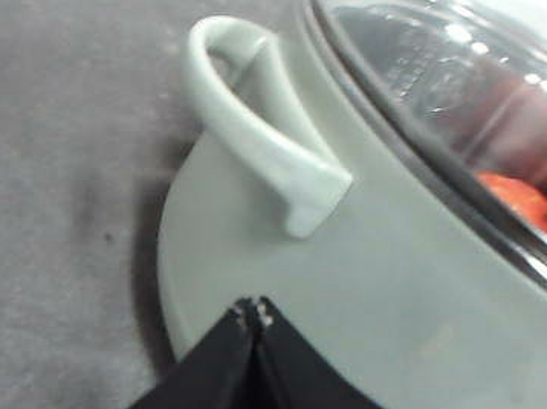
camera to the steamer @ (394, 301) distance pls 178 millimeters.
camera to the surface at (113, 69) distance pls 398 millimeters.
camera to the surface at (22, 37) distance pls 374 millimeters.
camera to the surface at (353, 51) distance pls 201 millimeters.
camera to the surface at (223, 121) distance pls 176 millimeters.
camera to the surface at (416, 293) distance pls 174 millimeters.
